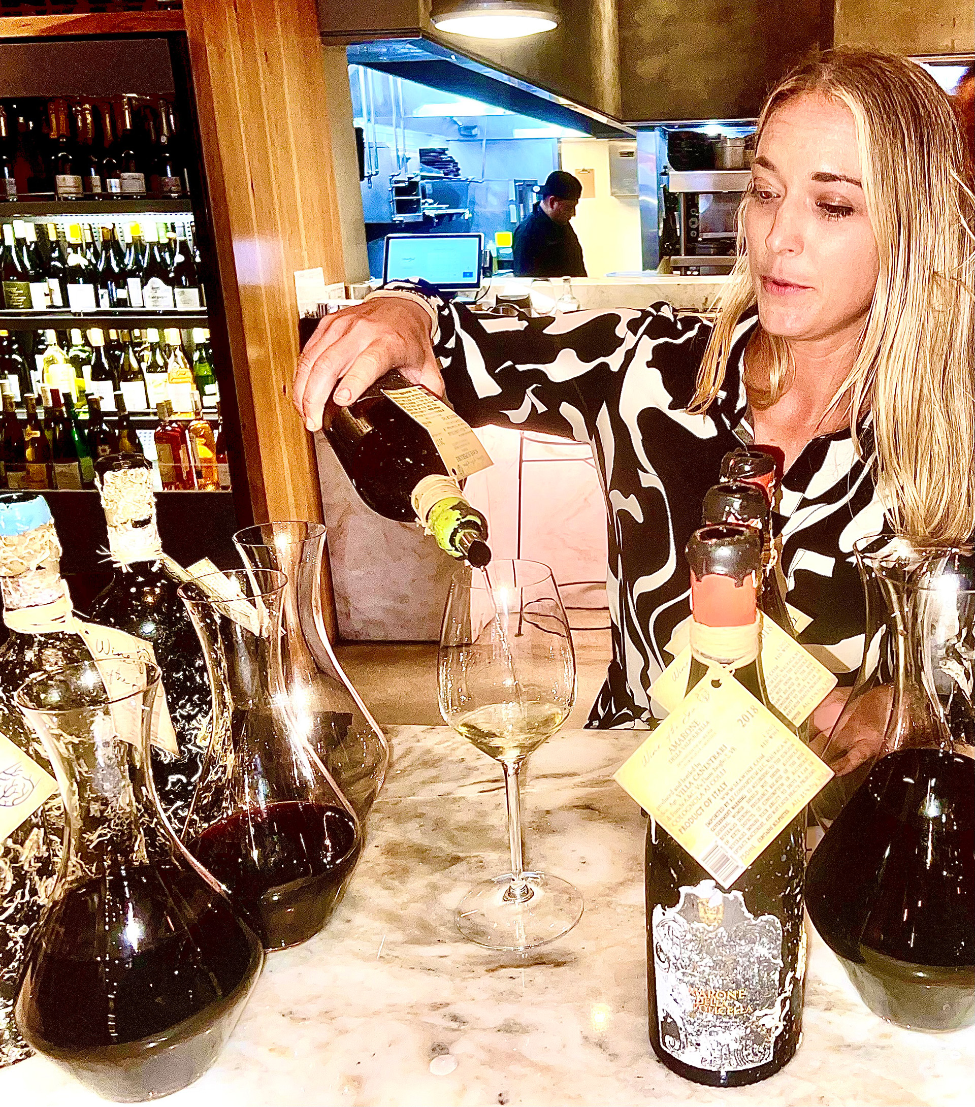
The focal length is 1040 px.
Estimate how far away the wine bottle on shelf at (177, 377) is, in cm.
336.7
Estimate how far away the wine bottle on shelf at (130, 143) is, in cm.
324.0
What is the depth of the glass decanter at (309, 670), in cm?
75.5
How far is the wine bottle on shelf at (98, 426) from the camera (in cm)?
347.9
